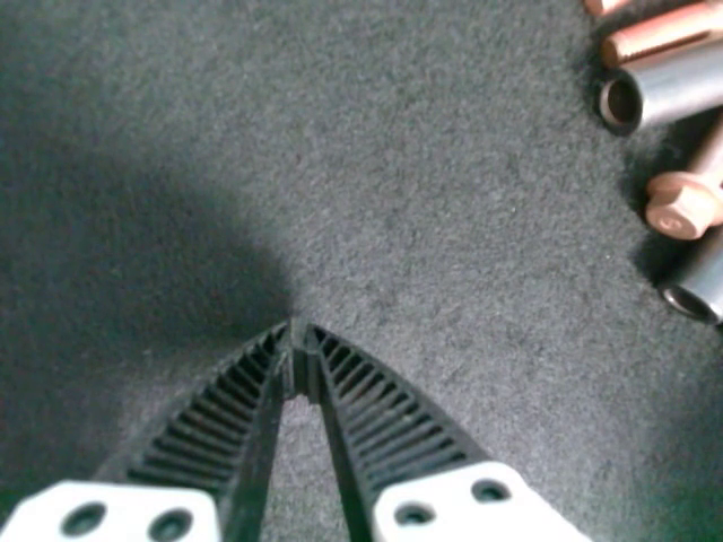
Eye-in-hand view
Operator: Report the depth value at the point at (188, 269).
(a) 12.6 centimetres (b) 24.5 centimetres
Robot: (a)
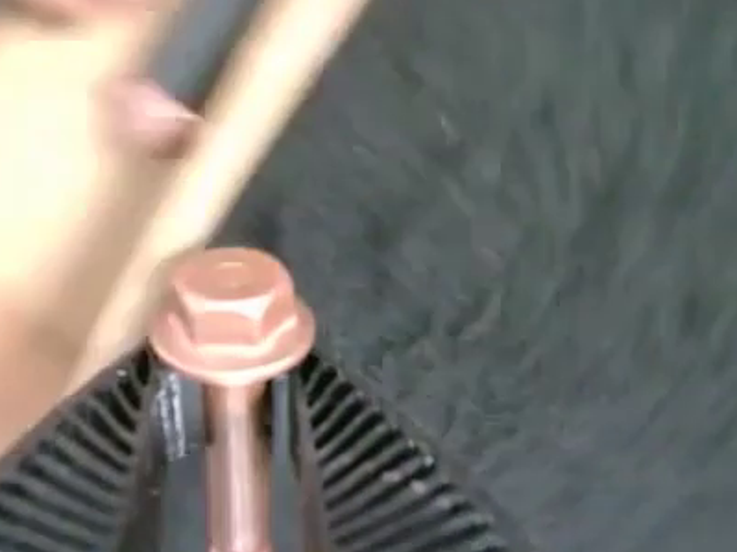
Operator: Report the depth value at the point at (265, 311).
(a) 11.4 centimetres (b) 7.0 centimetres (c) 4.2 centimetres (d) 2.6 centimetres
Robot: (a)
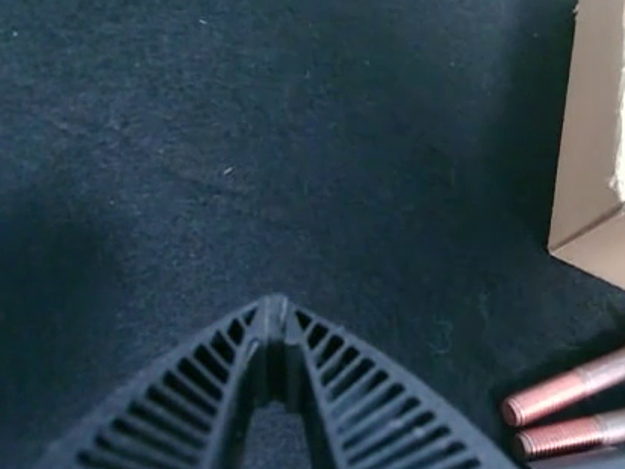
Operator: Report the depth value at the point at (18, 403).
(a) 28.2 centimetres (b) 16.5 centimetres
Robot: (b)
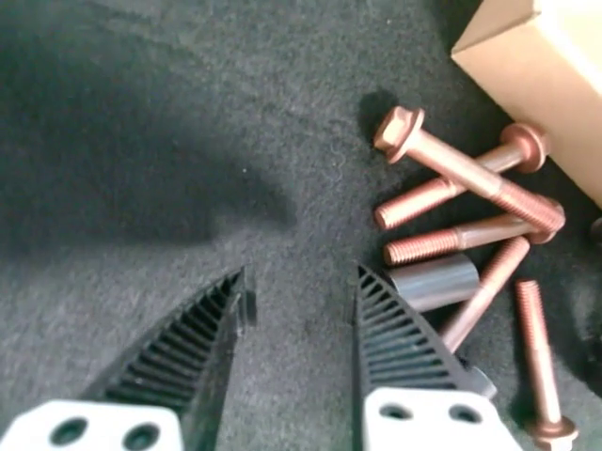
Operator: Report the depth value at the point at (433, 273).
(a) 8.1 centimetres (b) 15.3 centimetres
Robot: (b)
